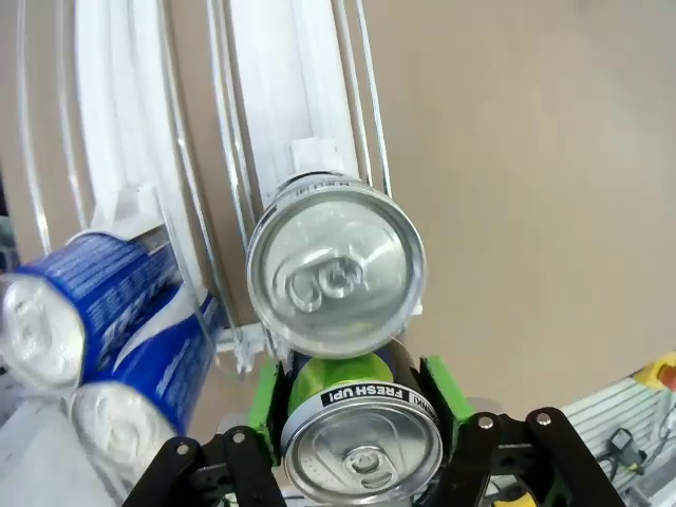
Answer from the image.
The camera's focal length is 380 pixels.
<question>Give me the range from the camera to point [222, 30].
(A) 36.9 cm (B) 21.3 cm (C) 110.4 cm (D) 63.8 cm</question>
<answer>(B) 21.3 cm</answer>
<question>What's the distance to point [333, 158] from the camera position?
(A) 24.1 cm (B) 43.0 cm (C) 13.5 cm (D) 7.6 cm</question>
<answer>(A) 24.1 cm</answer>
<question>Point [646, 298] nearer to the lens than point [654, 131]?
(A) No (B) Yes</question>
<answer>(A) No</answer>
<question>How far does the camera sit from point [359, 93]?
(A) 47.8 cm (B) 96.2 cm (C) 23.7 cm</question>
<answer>(C) 23.7 cm</answer>
